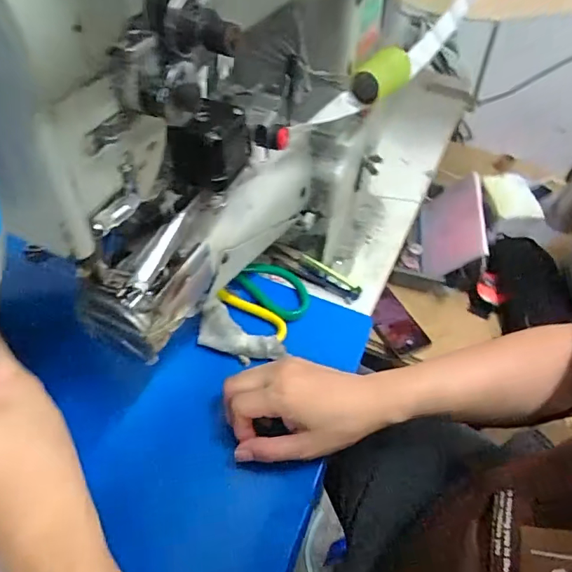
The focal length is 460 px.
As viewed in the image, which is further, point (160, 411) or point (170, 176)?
point (160, 411)

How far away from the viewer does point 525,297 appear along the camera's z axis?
87.4 cm

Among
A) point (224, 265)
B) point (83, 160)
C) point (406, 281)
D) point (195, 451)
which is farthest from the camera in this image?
point (406, 281)

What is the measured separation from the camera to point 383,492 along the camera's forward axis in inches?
20.13

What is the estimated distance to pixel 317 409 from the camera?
38.7cm

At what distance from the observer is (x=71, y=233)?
0.218 meters

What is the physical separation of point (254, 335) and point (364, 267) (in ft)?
0.614

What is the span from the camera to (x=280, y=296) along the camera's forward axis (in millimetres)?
507

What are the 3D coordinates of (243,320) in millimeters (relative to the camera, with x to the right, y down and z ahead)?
(-45, 37, 484)

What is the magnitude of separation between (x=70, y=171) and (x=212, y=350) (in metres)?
0.293

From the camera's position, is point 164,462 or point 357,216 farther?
point 357,216

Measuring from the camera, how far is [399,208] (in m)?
0.666

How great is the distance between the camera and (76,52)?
0.166 metres

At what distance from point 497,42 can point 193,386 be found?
0.843 metres

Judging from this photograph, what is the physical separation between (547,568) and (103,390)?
37.8 cm

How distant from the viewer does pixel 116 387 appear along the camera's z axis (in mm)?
435

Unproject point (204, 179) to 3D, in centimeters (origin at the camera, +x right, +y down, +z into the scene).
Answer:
(-5.6, -7.4, 31.7)

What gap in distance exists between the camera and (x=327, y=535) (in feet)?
1.610

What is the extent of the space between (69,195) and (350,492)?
448 millimetres

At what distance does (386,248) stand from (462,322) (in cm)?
34.5

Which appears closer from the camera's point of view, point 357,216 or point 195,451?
point 195,451

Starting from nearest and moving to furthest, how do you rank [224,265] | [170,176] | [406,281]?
[170,176]
[224,265]
[406,281]

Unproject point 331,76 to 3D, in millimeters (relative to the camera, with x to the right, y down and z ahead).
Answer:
(42, -193, 423)
